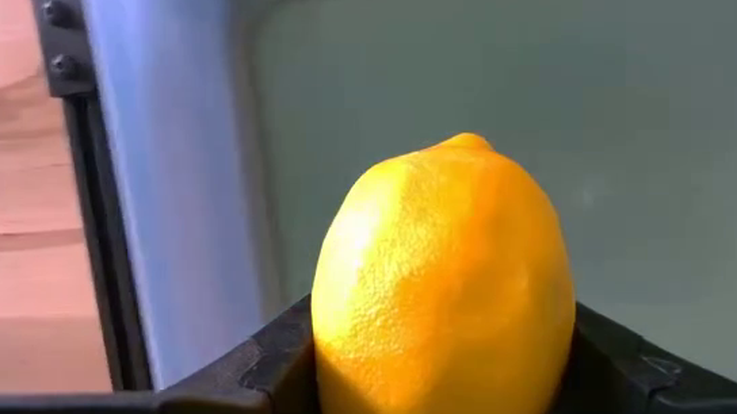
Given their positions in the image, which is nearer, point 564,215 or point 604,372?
point 604,372

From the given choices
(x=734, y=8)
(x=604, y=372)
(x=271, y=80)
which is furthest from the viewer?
(x=271, y=80)

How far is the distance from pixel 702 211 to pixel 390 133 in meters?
0.11

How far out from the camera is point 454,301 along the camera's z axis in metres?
0.07

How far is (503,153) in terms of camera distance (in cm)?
15.9

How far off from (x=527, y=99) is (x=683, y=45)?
0.05m

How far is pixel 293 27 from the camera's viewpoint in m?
0.18

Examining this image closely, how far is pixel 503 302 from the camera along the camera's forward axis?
6.7 cm

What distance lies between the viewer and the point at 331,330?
7.3 centimetres

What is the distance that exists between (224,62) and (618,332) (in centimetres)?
16.0

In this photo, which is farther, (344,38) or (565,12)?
(344,38)

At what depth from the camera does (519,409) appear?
0.07 m

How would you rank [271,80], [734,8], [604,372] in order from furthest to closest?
[271,80]
[734,8]
[604,372]

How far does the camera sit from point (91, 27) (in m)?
0.18

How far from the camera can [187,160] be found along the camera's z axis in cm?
17.2

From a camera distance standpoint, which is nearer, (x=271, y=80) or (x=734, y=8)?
(x=734, y=8)

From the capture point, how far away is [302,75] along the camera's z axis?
17.7 centimetres

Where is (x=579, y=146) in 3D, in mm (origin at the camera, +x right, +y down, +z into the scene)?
(74, -21, 151)

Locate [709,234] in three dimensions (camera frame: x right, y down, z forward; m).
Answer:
(0.117, 0.009, 0.143)

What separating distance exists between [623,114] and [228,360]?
0.478 feet

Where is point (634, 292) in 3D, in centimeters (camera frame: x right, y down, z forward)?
(9.6, 3.1, 15.1)

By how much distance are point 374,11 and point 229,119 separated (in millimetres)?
69

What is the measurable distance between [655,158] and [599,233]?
1.22 inches
